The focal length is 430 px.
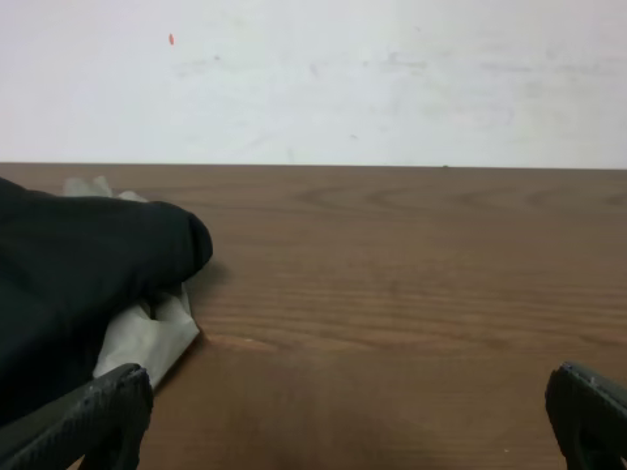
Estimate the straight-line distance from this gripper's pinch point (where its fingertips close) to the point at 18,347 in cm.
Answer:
20.8

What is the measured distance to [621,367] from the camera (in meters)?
0.293

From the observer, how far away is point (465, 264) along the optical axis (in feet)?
1.336

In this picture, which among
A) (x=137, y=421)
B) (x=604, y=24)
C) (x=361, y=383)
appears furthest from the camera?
(x=604, y=24)

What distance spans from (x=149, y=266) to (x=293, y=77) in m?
0.361

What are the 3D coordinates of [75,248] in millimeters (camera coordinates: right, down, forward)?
(-146, 8, 275)

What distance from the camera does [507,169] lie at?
600 mm

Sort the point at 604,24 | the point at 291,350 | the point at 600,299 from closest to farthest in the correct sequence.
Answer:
the point at 291,350 → the point at 600,299 → the point at 604,24

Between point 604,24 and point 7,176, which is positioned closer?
point 604,24

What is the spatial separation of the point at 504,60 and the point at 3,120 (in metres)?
0.690

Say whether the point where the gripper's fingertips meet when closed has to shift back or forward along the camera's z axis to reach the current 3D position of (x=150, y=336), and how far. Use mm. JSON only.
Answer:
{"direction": "forward", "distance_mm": 180}

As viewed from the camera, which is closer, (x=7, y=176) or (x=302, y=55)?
(x=302, y=55)

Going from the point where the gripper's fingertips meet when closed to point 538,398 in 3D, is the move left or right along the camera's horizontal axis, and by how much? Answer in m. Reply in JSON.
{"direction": "right", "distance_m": 0.146}

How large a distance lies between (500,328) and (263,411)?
0.196 meters

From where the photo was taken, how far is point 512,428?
0.258m

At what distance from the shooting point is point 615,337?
12.50 inches

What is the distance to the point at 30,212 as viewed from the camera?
29.9 cm

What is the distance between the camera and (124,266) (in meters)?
0.279

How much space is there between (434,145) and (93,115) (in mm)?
476

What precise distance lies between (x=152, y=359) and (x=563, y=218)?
17.92 inches

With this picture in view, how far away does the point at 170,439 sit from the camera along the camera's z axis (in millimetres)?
266

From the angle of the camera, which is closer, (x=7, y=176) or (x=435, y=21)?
(x=435, y=21)

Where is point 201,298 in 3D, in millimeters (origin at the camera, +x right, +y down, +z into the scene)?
(-95, 55, 377)

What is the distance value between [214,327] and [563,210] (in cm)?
42.2

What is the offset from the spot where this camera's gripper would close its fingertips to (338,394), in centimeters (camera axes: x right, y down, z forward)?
(1.0, 7.5, 19.2)

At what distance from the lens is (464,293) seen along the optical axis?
371 mm

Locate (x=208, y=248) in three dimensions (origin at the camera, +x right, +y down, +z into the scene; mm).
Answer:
(-83, 11, 347)
